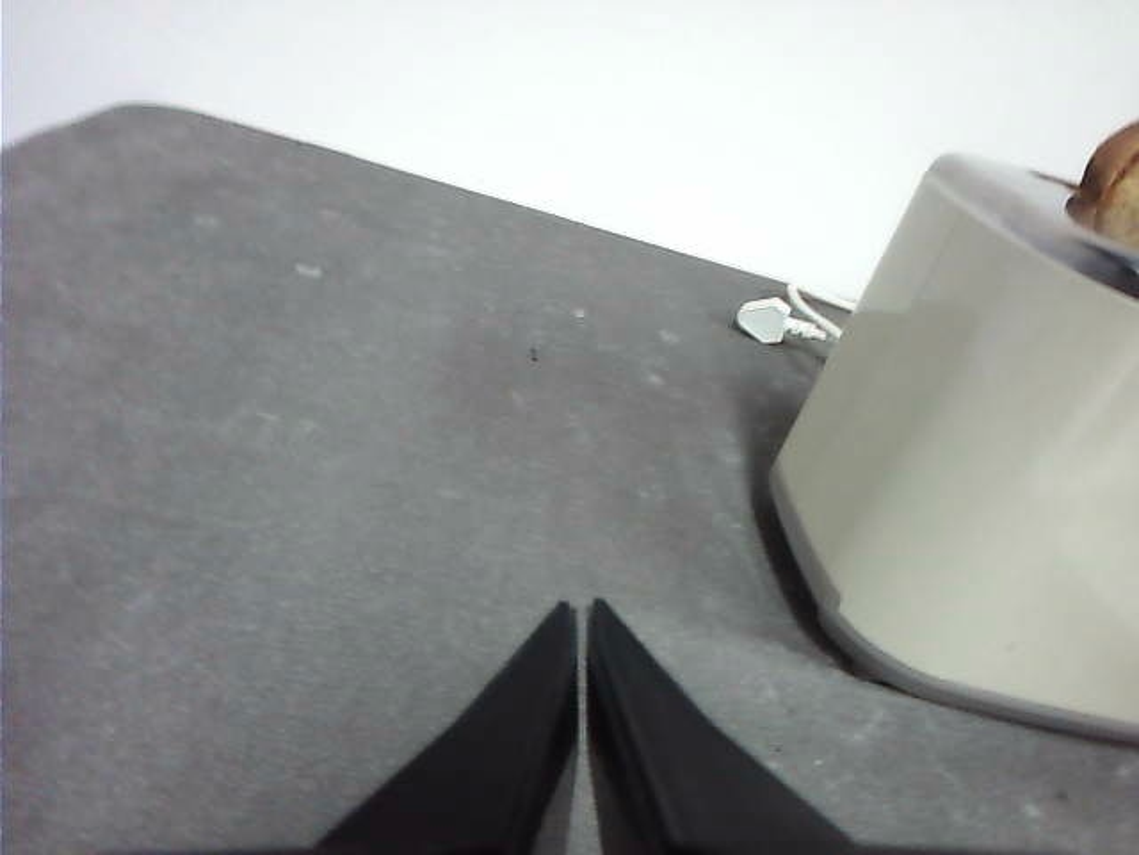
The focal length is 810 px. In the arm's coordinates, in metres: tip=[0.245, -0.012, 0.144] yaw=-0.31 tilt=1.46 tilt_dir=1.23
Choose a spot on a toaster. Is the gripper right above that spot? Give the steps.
Toaster: pixel (969, 447)
Where the gripper would land: below the picture
Gap right in the picture ≈ 0.137 m
Gap up in the picture ≈ 0.145 m
Picture right, in the arm's axes = (cos(yaw), sin(yaw)) = (cos(-0.31), sin(-0.31)) = (0.952, -0.305)
Picture up, in the arm's axes = (-sin(yaw), cos(yaw)) = (0.305, 0.952)
Move = gap right × picture right + gap up × picture up = 0.137 × (0.952, -0.305) + 0.145 × (0.305, 0.952) = (0.175, 0.096) m
Target = tip + move = (0.245, -0.012) + (0.175, 0.096) = (0.420, 0.084) m
Distance to move = √(0.175² + 0.096²) = 0.200 m
Lined up (within 0.02 m)? 0.200 ≥ 0.02, so no
